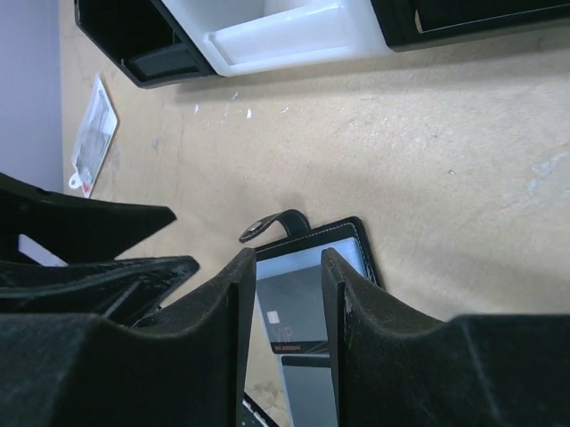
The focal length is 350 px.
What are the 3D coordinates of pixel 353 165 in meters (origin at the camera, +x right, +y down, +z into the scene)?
(0.036, -0.031, 0.203)

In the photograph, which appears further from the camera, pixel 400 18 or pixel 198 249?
pixel 198 249

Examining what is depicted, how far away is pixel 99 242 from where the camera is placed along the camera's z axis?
234 millimetres

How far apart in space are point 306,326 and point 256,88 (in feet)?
0.553

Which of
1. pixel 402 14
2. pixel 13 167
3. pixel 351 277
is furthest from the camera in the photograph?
pixel 13 167

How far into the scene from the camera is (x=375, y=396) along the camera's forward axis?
63 millimetres

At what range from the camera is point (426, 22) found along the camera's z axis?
0.132 m

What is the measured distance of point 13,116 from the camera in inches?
22.04

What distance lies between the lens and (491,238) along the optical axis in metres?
0.157

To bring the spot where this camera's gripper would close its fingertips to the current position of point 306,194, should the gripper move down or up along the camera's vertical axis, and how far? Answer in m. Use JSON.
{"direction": "up", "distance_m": 0.031}

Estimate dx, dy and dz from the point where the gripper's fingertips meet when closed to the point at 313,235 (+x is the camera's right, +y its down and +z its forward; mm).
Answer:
(15, -5, 69)

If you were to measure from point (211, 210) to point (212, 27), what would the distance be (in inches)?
5.86

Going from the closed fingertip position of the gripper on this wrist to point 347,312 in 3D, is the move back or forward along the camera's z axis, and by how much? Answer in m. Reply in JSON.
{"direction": "back", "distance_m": 0.064}

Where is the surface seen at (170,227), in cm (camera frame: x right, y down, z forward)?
(-12.4, 0.9, 36.0)

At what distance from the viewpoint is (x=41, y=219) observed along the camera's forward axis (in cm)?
20.6

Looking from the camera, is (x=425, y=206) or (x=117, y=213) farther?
(x=117, y=213)

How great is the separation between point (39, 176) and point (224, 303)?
689 millimetres

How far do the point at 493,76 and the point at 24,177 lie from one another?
0.712 m

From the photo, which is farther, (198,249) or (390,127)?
(198,249)

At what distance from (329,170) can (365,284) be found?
0.123m

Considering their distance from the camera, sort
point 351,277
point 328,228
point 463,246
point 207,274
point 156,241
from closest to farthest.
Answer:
point 351,277 → point 463,246 → point 328,228 → point 207,274 → point 156,241

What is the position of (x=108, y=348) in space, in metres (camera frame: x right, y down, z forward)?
(-0.019, 0.013, 0.036)

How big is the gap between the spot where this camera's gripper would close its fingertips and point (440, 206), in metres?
0.081

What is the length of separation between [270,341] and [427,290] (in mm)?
126

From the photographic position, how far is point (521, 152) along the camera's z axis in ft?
0.478

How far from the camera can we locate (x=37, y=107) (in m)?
0.578

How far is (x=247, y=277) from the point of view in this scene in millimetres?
116
